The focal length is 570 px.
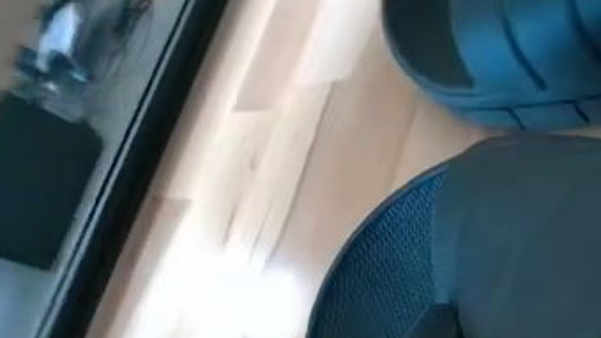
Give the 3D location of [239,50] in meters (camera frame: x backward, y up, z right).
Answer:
(-0.397, 0.076, -0.037)

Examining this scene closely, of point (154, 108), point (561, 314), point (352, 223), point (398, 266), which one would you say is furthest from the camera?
point (154, 108)

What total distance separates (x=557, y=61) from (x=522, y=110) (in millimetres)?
28

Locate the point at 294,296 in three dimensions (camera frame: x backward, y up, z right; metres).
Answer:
(-0.250, -0.056, -0.002)

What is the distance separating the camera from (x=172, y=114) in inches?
16.15

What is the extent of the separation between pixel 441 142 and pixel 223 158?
14.7cm

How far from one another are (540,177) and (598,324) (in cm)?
3.8

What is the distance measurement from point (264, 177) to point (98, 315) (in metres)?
0.13

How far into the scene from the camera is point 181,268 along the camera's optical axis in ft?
1.05

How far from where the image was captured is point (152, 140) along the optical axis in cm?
40.5

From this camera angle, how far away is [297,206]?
280 millimetres

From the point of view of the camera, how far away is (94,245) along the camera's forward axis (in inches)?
14.77

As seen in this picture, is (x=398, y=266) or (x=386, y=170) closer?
(x=398, y=266)

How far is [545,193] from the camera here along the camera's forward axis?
8.7 cm

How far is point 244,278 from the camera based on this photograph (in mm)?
279

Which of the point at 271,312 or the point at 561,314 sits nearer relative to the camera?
the point at 561,314

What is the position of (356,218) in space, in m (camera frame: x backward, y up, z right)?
(-0.249, -0.022, 0.025)

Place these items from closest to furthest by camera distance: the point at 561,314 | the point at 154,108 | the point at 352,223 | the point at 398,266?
the point at 561,314
the point at 398,266
the point at 352,223
the point at 154,108

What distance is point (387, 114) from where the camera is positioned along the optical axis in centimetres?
26.9

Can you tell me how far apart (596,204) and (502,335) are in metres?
0.02

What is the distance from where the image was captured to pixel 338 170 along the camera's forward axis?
0.27m
